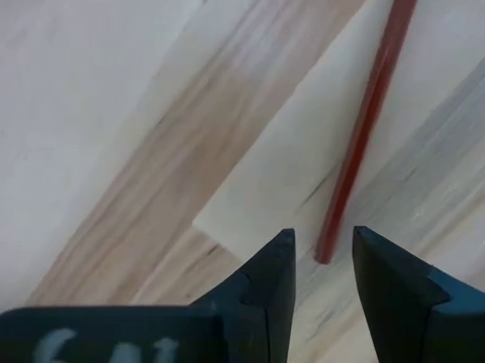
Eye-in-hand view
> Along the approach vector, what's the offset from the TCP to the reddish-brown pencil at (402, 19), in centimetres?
2.8 centimetres.
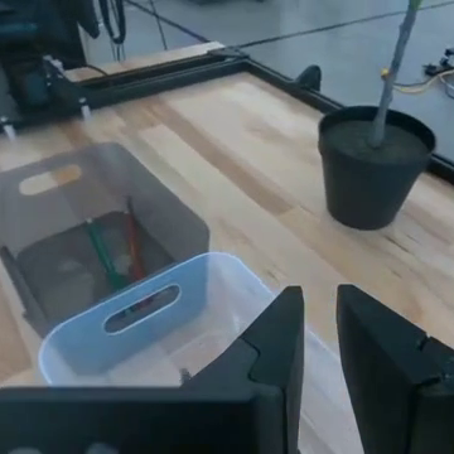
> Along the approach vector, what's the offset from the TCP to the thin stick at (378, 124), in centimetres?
32.9 centimetres.
